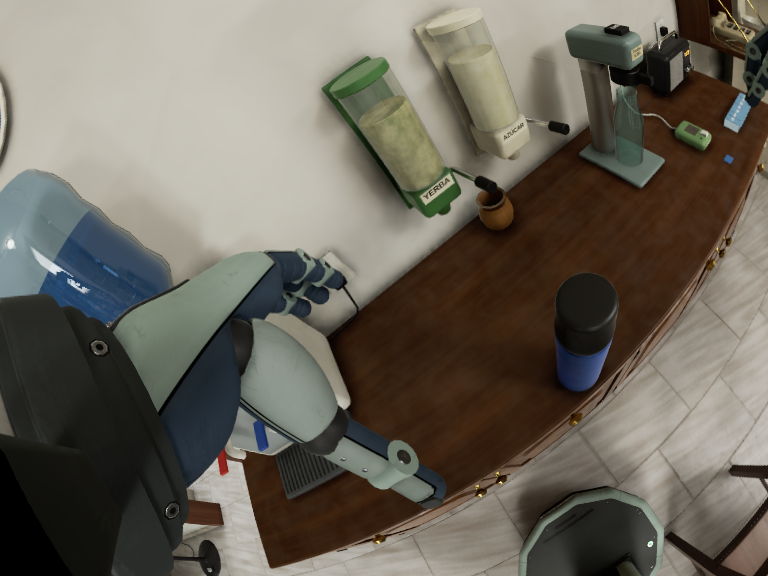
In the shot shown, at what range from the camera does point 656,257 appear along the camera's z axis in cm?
45.4

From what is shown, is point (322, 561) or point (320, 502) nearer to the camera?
point (320, 502)

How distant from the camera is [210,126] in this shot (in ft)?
1.345

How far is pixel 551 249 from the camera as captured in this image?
1.954 feet

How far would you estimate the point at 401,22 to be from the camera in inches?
16.20

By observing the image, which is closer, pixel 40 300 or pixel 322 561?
pixel 40 300

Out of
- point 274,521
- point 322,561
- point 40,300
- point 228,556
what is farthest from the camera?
point 228,556

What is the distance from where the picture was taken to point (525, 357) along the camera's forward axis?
0.520m

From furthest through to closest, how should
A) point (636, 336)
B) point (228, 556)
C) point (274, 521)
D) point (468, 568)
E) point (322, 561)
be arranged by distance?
1. point (228, 556)
2. point (322, 561)
3. point (468, 568)
4. point (274, 521)
5. point (636, 336)

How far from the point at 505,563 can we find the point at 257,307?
1459 mm

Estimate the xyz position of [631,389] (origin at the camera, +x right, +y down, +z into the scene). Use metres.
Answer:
(1.029, 0.422, 0.981)

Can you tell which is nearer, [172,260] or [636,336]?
[636,336]

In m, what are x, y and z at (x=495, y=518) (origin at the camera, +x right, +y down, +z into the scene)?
(0.461, 0.954, 1.005)

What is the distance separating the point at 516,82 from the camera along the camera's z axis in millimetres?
561

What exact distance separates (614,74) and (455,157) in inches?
15.94

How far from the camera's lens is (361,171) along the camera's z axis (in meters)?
0.576

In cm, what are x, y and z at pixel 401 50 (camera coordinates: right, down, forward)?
(3.1, -42.0, 44.8)

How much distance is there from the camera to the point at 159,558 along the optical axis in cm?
2.8

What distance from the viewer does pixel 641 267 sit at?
1.528ft

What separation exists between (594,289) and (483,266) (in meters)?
0.403

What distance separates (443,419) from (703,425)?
1230 millimetres

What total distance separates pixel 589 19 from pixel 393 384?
3.466 feet

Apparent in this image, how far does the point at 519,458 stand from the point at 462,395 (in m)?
0.449
